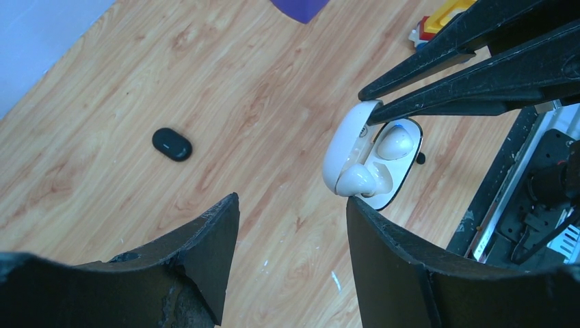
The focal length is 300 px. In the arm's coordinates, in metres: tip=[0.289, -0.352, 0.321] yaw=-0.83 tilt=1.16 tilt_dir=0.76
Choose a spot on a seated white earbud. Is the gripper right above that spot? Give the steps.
Seated white earbud: pixel (395, 143)
Where the gripper would land: (298, 232)
Offset right in the picture ≈ 0.051 m
Offset up in the picture ≈ 0.028 m
Picture right, in the arm's axes = (cos(yaw), sin(yaw)) = (cos(-0.83), sin(-0.83)) = (0.675, -0.738)
Picture up, in the arm's axes = (-sin(yaw), cos(yaw)) = (0.738, 0.675)
Move = offset right × picture right + offset up × picture up = 0.051 × (0.675, -0.738) + 0.028 × (0.738, 0.675) = (0.055, -0.019) m
Goal = tip + move = (0.289, -0.352) + (0.055, -0.019) = (0.344, -0.371) m
Length of the move = √(0.055² + (-0.019)²) = 0.058 m
Lined up (within 0.02 m)? 0.058 ≥ 0.02, so no
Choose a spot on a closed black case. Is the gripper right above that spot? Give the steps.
Closed black case: pixel (171, 143)
Where the gripper would land: (298, 232)
Offset right in the picture ≈ -0.195 m
Offset up in the picture ≈ 0.127 m
Picture right, in the arm's axes = (cos(yaw), sin(yaw)) = (cos(-0.83), sin(-0.83)) = (0.675, -0.738)
Picture up, in the arm's axes = (-sin(yaw), cos(yaw)) = (0.738, 0.675)
Move = offset right × picture right + offset up × picture up = -0.195 × (0.675, -0.738) + 0.127 × (0.738, 0.675) = (-0.038, 0.230) m
Goal = tip + move = (0.289, -0.352) + (-0.038, 0.230) = (0.251, -0.122) m
Length of the move = √((-0.038)² + 0.230²) = 0.233 m
Lined up (within 0.02 m)? 0.233 ≥ 0.02, so no
